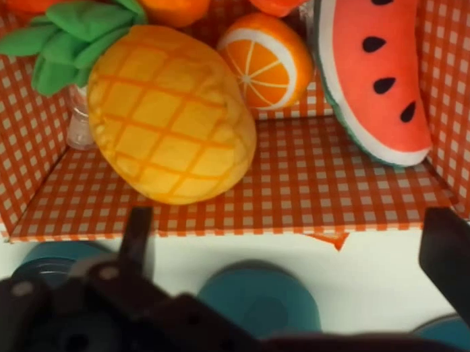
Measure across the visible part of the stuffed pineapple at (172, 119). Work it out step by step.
Physical size: about 13.0 cm
Endpoints: (58, 4), (236, 183)
Size in the image = sqrt((236 - 58)^2 + (183 - 4)^2) = 252 px
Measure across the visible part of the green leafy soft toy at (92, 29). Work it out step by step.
Physical size: about 6.8 cm
Endpoints: (34, 67), (137, 1)
Size in the image = sqrt((137 - 34)^2 + (67 - 1)^2) = 122 px
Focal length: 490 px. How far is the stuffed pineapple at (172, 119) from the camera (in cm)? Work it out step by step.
Depth = focal length * physical size / size in the image = 490 * 13.0 / 252 = 25.3 cm
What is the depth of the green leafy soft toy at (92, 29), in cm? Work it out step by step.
Depth = focal length * physical size / size in the image = 490 * 6.8 / 122 = 27.3 cm
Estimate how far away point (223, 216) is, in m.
0.276
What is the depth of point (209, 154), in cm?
24.2
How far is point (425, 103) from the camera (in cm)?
26.8
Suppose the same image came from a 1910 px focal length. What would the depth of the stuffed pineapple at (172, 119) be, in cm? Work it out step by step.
Depth = focal length * physical size / size in the image = 1910 * 13.0 / 252 = 98.5 cm
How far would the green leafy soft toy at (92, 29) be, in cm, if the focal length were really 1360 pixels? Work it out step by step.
Depth = focal length * physical size / size in the image = 1360 * 6.8 / 122 = 75.8 cm
